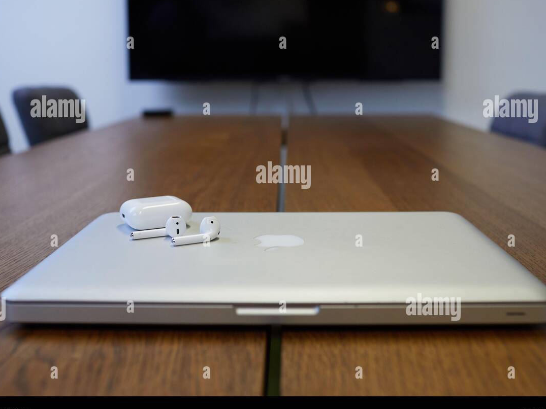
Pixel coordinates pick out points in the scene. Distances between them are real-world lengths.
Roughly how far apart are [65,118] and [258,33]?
1381 millimetres

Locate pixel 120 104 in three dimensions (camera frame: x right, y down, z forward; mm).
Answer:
(-905, -596, 3451)

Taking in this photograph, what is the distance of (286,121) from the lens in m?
2.15

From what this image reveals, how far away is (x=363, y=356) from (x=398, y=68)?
121 inches

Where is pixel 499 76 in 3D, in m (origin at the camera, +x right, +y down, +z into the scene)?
(1.31, -0.74, 3.30)

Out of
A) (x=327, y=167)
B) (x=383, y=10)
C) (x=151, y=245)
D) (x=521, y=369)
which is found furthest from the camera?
(x=383, y=10)

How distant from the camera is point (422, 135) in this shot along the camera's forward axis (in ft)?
5.06

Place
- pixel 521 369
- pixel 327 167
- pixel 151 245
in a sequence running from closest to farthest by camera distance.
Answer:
pixel 521 369 → pixel 151 245 → pixel 327 167

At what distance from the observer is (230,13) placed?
316cm

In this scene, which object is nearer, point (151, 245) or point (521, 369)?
point (521, 369)

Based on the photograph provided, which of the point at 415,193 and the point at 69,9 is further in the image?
the point at 69,9

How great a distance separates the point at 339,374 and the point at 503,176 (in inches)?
27.0

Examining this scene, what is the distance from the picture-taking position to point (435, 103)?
11.3 feet

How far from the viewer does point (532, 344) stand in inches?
13.0

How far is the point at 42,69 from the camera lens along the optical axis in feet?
11.2

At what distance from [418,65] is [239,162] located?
7.89 feet

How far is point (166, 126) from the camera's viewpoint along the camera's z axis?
192 centimetres

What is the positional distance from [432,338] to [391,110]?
3224 mm

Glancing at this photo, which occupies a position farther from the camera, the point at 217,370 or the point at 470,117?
the point at 470,117

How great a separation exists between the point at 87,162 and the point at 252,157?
313mm

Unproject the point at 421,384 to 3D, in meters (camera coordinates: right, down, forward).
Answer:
(0.08, 0.09, 0.29)

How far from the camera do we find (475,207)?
0.68 metres

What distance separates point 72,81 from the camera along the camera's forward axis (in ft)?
11.2
